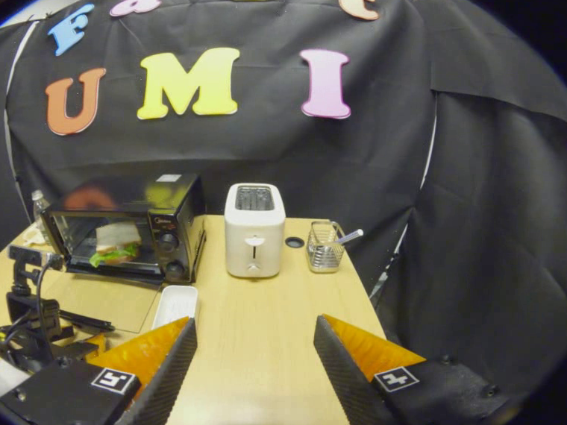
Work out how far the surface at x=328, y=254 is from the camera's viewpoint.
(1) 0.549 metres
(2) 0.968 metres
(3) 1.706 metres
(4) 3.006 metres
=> (1)
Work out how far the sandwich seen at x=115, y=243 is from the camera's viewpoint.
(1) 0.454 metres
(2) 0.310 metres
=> (1)
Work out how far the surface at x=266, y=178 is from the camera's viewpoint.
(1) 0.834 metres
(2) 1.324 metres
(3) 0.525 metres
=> (1)
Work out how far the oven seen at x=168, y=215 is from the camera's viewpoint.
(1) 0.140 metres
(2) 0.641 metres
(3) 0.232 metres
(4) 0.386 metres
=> (4)
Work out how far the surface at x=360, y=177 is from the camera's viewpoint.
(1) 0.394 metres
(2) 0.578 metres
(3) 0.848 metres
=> (3)
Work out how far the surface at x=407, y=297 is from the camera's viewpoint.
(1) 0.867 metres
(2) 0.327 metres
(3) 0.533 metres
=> (1)
